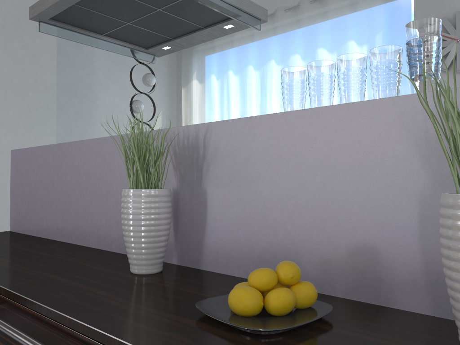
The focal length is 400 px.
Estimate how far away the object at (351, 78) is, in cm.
96.0
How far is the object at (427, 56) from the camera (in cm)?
85.4
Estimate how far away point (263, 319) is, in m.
0.788
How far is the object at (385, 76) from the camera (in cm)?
90.7
